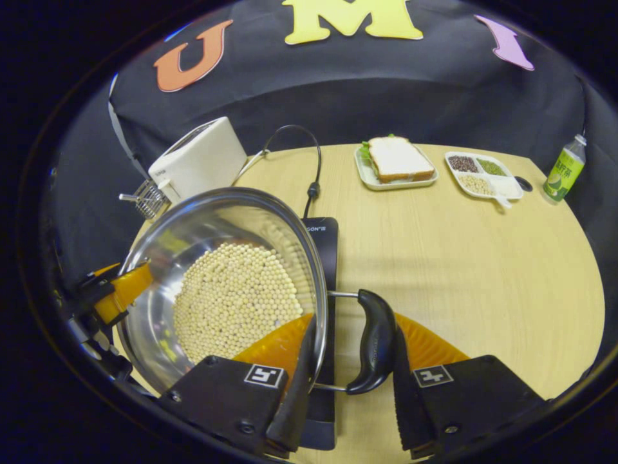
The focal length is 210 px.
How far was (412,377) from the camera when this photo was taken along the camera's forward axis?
53 millimetres

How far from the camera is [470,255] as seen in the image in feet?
0.74

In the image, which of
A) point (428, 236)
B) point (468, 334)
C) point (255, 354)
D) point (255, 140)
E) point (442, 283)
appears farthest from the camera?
point (255, 140)

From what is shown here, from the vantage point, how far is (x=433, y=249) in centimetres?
24.9

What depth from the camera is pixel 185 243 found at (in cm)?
23.7

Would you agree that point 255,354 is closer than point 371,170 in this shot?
Yes

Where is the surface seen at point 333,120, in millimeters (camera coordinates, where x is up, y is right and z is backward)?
(353, 52, -501)

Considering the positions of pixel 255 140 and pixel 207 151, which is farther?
pixel 255 140

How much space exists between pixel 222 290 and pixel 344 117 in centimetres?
54.7

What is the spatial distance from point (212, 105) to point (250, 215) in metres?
0.54

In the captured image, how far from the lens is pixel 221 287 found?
210mm

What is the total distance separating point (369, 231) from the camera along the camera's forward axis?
0.30m

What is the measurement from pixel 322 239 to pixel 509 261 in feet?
0.93

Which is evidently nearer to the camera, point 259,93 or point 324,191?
point 324,191

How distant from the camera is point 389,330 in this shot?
3.70 inches

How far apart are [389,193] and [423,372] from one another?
32.7 centimetres

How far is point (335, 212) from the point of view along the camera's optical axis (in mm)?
334

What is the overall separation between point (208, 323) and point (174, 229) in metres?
0.13

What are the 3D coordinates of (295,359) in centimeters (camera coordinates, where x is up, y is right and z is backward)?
(-6.7, -1.0, -7.9)

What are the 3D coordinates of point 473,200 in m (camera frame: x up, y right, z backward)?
(0.069, 0.290, -0.280)

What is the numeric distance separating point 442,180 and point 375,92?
33.0 cm

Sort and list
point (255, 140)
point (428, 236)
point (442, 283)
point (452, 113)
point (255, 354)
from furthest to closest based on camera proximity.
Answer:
point (255, 140) → point (452, 113) → point (428, 236) → point (442, 283) → point (255, 354)

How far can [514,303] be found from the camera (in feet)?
0.51
